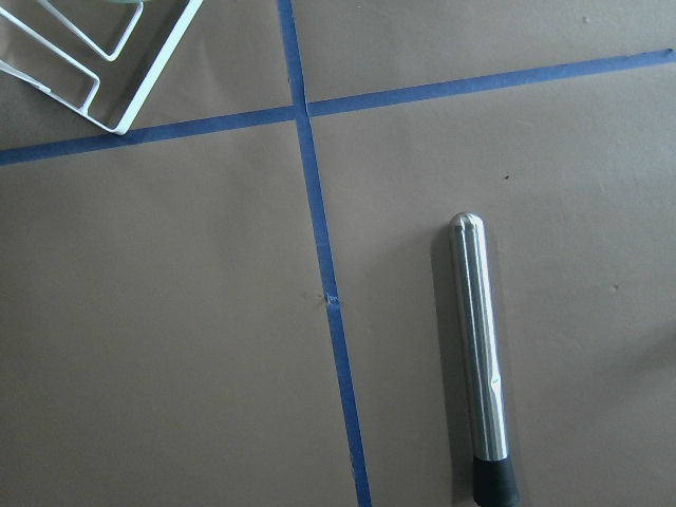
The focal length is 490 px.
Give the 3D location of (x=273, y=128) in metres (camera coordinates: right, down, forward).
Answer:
(-0.045, -0.088, 0.336)

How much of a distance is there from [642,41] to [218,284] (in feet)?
1.123

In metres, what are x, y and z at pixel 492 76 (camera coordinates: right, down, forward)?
(0.107, -0.124, 0.340)

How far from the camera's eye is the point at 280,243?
0.343 metres

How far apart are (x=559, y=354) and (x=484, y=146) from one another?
16.0cm

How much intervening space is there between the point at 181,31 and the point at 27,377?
0.260 metres

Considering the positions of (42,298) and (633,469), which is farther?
(633,469)

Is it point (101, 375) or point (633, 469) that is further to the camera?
point (633, 469)

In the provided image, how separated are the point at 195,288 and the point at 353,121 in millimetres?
159

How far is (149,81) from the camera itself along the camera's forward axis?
0.326 meters

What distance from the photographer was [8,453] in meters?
0.345

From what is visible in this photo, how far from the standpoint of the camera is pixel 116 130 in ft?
1.061

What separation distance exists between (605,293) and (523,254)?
6.8cm

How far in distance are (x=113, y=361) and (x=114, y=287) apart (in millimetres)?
52

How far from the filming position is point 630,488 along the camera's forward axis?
0.369 m

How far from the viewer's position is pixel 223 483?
1.162ft

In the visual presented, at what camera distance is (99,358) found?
0.343 metres

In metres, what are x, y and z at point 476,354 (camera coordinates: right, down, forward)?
(0.096, 0.068, 0.340)

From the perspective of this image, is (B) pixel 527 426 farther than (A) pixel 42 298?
Yes

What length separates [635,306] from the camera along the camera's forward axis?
358mm

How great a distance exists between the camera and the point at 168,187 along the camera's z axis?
336mm
